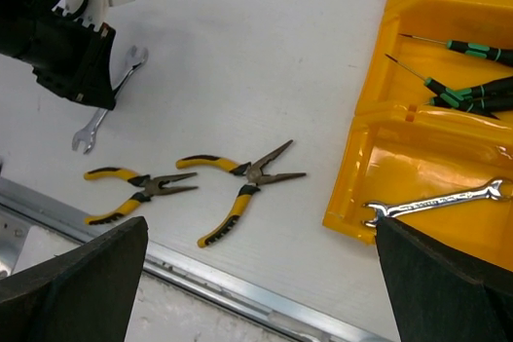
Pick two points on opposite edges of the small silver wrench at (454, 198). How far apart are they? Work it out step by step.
Physical size ≈ 12.1 cm
Endpoints: (375, 214), (501, 190)
Size in the image = sqrt((501 - 375)^2 + (214 - 190)^2) = 128 px
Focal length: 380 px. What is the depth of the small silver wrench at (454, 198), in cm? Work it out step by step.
Depth = focal length * physical size / size in the image = 380 * 12.1 / 128 = 35.9 cm
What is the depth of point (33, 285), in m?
0.08
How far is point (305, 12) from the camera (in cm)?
47.2
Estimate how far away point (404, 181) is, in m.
0.40
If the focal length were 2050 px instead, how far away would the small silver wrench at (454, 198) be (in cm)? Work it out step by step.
Depth = focal length * physical size / size in the image = 2050 * 12.1 / 128 = 193.8 cm
